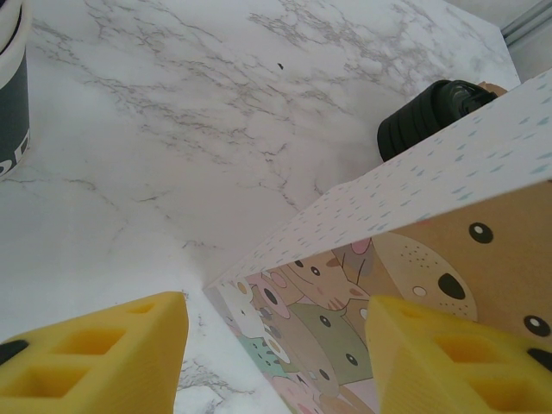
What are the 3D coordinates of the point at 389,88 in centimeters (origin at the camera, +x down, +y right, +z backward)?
(-14.1, 13.8, -40.6)

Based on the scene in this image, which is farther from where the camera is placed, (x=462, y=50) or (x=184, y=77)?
(x=462, y=50)

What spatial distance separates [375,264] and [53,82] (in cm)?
23.7

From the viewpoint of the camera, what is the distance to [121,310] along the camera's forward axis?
3.07 inches

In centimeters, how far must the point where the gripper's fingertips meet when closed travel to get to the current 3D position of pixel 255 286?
8.8

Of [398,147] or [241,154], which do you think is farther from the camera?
[398,147]

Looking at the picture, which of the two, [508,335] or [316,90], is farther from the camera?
[316,90]

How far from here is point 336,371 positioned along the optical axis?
0.511 ft

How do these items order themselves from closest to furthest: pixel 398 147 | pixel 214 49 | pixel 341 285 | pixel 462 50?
pixel 341 285, pixel 214 49, pixel 398 147, pixel 462 50

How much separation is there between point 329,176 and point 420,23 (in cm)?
34.5

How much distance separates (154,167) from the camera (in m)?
0.239

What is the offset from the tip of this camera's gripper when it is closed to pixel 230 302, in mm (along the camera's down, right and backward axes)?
(30, -28, -115)

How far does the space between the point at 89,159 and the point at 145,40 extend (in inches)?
4.44

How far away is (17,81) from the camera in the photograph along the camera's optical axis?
0.137 metres

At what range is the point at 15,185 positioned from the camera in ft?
0.642

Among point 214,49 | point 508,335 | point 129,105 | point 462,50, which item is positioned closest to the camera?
point 508,335

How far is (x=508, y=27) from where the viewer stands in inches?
26.43

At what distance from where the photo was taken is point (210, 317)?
226 mm

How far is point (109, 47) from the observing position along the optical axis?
0.251 meters

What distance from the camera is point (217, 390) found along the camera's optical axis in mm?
214

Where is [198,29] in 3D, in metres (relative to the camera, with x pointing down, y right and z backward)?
(-0.155, -0.067, -0.296)

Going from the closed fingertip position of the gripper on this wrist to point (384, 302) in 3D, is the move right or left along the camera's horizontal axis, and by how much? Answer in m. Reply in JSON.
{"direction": "right", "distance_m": 0.026}

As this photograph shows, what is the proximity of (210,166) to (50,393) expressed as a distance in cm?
21.0

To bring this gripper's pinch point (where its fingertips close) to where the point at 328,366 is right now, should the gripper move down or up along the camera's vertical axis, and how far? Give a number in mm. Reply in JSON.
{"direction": "down", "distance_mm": 48}

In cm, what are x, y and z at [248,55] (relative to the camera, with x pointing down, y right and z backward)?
(-14.0, -2.4, -31.4)

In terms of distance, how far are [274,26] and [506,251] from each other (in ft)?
1.101

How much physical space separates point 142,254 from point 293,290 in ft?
0.373
